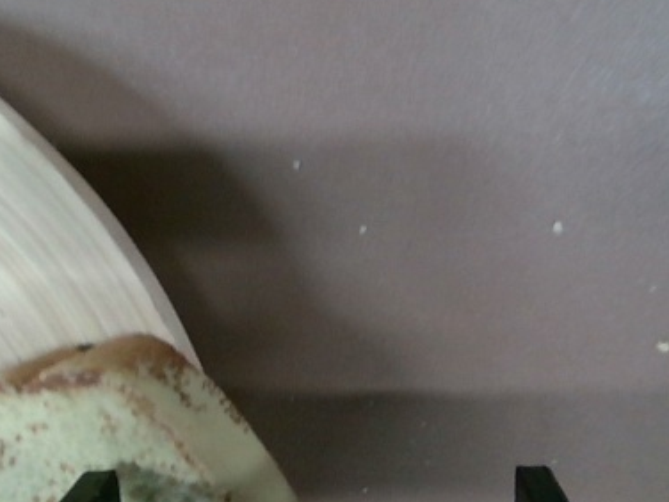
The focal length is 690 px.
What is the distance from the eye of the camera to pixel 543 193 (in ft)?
0.60

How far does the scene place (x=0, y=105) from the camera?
7.08 inches

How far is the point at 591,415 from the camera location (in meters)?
0.19

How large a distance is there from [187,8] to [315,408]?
0.390 ft

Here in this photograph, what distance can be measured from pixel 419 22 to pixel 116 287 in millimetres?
105

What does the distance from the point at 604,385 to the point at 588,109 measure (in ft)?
0.25

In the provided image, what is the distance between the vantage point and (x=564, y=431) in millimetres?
194

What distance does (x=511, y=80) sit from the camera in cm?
18.0

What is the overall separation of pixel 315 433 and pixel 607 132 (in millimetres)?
118

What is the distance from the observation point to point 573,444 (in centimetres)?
19.5

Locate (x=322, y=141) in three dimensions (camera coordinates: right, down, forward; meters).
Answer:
(-0.003, -0.030, 0.190)

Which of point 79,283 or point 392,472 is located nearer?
point 79,283

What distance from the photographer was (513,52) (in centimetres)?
17.9

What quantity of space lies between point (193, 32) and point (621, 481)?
0.17 metres

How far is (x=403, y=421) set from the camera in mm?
200

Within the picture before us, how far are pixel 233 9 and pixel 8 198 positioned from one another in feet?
0.26

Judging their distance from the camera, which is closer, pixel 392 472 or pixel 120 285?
pixel 120 285

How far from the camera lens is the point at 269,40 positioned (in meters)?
0.19

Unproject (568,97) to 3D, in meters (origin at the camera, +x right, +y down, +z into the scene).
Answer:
(0.062, -0.041, 0.179)

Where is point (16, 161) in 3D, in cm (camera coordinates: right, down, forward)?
(-8.2, -2.3, 18.1)
